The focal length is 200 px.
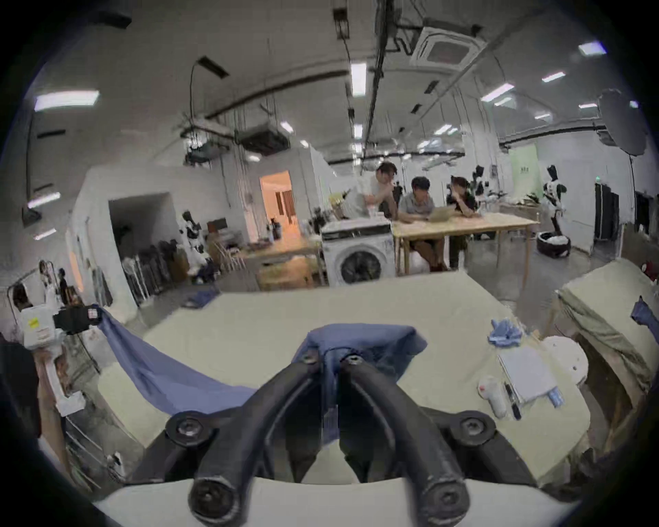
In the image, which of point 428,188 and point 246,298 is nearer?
point 246,298

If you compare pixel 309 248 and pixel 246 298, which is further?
pixel 309 248

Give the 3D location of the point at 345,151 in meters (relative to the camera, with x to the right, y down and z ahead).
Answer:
(0.728, -5.156, 8.051)

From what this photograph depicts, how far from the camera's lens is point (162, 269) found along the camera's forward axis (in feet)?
12.735

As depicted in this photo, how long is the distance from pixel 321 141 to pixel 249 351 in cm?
942.6

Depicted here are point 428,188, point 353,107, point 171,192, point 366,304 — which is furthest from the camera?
point 353,107

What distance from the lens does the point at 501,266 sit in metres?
2.156

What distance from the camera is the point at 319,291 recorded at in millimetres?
1201

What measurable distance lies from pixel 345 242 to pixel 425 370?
121.4 cm

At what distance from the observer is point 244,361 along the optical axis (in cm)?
65.5

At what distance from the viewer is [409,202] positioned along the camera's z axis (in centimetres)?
217.7

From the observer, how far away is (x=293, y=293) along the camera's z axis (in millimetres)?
1233

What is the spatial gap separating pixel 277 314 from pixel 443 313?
0.820 m

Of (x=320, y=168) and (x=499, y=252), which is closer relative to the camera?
(x=499, y=252)

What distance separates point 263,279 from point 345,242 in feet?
3.293

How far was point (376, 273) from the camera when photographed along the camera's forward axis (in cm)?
172.4

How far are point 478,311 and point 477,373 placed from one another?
362 millimetres

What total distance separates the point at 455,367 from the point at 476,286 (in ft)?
1.960

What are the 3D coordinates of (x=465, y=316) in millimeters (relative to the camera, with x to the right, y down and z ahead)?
(577, 223, 678)

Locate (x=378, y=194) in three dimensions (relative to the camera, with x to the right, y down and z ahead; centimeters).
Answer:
(55.7, -79.6, 210.0)

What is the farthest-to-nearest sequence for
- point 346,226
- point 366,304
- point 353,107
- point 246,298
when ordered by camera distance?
point 353,107, point 346,226, point 246,298, point 366,304

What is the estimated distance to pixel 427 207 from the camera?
2131 mm

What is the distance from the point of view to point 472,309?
2.309 ft
